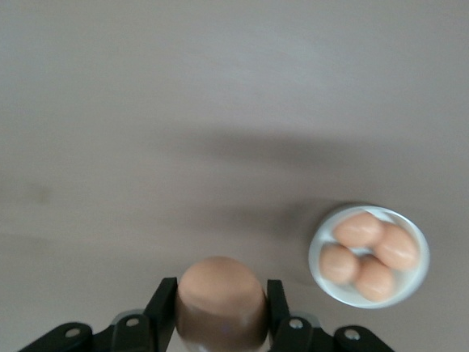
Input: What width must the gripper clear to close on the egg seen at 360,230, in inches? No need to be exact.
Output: 2in
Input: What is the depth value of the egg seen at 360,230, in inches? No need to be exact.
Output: 13in
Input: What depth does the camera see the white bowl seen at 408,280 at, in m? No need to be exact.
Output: 0.34m
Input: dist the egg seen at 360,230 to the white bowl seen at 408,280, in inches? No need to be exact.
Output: 3in
